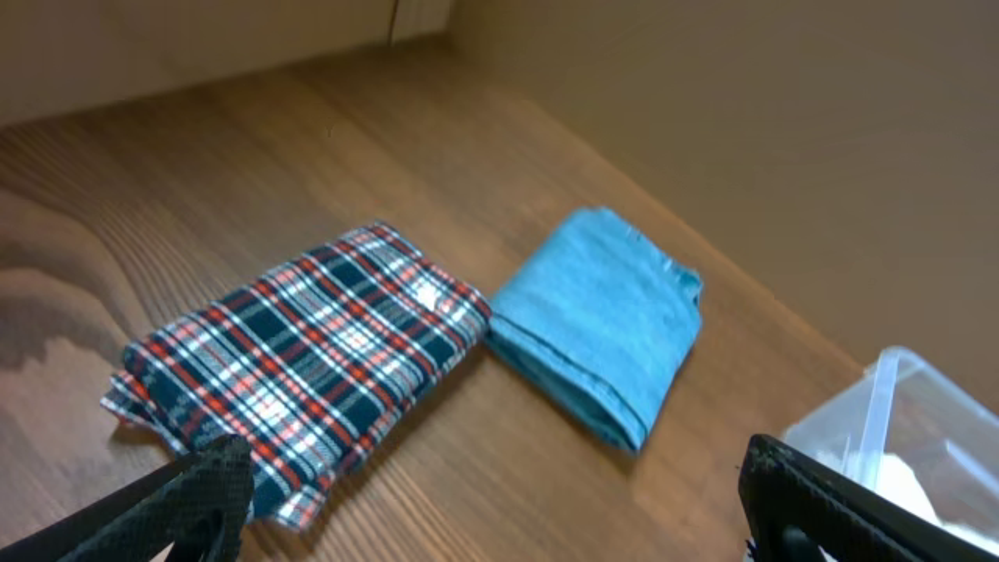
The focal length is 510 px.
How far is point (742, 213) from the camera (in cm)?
61.8
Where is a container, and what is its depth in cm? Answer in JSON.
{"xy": [904, 422], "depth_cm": 44.6}
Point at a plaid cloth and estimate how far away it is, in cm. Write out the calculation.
Position in the image: (305, 359)
Opposite edges: (231, 293), (384, 436)
Span in the image = √((384 − 231)² + (436 − 293)²) = 209 px
Physical span ≈ 14.1 cm
Distance = focal length × physical span / span in the image = 510 × 14.1 / 209 = 34.4 cm
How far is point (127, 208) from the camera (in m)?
0.41
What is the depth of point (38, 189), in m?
0.40
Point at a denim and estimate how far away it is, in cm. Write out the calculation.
Position in the image: (601, 319)
Opposite edges: (528, 260), (674, 377)
Span in the image = √((674 − 528)² + (377 − 260)²) = 187 px
Physical span ≈ 17.0 cm
Distance = focal length × physical span / span in the image = 510 × 17.0 / 187 = 46.4 cm
